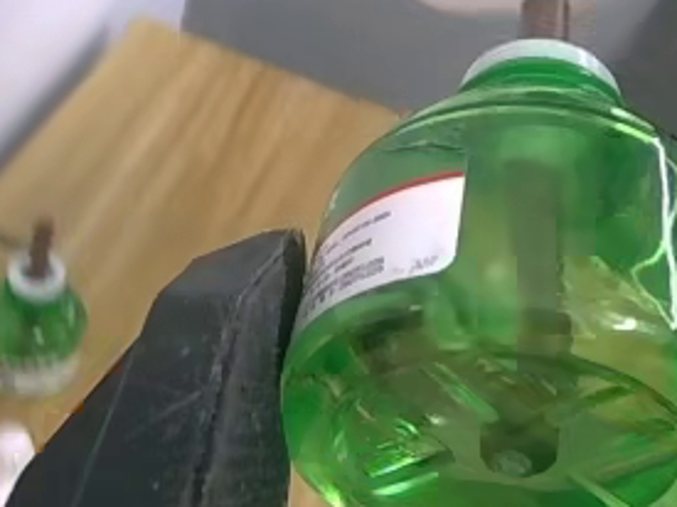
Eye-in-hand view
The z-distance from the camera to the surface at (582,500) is nine centimetres.
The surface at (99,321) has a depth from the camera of thirty-seven centimetres.
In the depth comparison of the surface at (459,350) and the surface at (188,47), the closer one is the surface at (459,350).
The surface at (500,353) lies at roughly eight centimetres from the camera.
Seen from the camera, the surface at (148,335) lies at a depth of eight centimetres.
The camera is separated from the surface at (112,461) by seven centimetres.
